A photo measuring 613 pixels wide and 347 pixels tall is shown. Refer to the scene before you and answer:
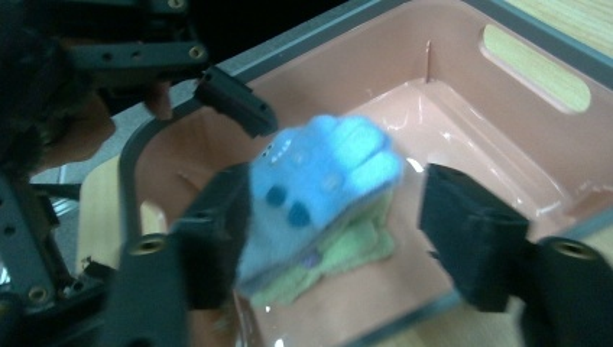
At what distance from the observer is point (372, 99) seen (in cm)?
29.0

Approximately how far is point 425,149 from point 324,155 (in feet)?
0.34

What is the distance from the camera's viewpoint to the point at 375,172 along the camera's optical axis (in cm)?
17.3

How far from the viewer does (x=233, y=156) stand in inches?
10.95

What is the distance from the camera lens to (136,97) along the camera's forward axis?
138mm

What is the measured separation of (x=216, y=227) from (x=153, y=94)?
100mm

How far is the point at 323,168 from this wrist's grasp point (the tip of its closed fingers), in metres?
0.07

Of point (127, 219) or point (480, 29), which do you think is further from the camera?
point (480, 29)

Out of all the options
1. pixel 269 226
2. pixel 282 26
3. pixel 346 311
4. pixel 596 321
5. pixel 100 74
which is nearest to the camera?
pixel 596 321

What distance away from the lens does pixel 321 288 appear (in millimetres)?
215

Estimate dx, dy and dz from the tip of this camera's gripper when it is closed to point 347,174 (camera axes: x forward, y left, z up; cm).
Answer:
(6.6, -1.5, 0.6)

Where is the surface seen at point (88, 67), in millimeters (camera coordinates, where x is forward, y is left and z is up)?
(115, 80, 39)

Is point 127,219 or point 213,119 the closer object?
point 127,219

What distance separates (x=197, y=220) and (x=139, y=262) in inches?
0.53

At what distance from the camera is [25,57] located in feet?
0.32

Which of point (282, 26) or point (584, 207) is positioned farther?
point (282, 26)

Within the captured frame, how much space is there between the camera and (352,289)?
0.21m

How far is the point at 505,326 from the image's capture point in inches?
7.10

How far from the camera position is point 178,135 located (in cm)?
24.2

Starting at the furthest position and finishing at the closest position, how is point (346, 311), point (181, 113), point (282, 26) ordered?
1. point (282, 26)
2. point (181, 113)
3. point (346, 311)

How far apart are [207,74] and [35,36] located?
0.06 meters

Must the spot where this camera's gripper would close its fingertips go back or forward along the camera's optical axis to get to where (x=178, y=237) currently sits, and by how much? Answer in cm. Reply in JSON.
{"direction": "back", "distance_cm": 4.4}

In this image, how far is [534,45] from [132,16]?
0.21 m

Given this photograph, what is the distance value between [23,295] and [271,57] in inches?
7.47

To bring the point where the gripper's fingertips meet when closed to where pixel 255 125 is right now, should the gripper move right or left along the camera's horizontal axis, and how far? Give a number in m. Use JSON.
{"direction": "left", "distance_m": 0.034}

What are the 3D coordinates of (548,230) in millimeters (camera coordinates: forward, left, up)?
(198, -154, -37)

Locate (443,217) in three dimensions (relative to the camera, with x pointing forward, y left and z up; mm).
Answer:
(83, -36, -12)
